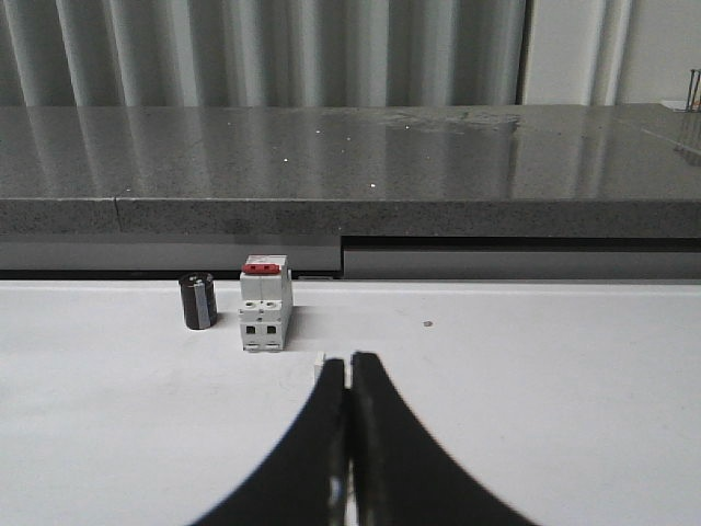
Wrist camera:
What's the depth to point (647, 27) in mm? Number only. 1029
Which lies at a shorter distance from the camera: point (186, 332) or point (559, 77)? point (186, 332)
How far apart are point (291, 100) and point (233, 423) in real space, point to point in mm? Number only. 823
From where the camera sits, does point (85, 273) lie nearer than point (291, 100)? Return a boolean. True
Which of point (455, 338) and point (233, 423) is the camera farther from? point (455, 338)
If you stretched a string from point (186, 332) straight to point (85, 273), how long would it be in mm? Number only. 180
